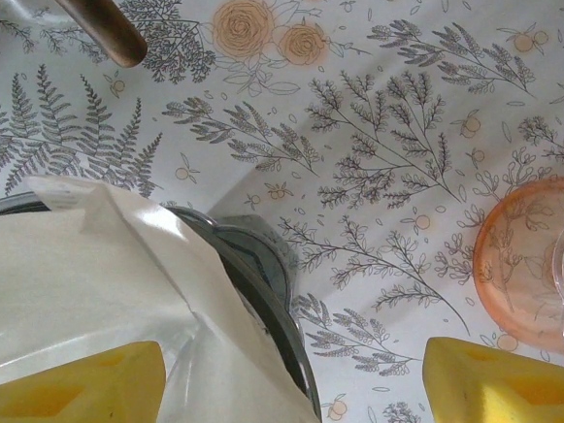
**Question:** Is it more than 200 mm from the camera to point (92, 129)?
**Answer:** yep

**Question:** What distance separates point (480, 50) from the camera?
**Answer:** approx. 237 mm

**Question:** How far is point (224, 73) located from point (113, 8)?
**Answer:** approx. 75 mm

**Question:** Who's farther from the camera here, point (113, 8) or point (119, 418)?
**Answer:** point (113, 8)

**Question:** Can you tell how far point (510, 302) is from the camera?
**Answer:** approx. 234 mm

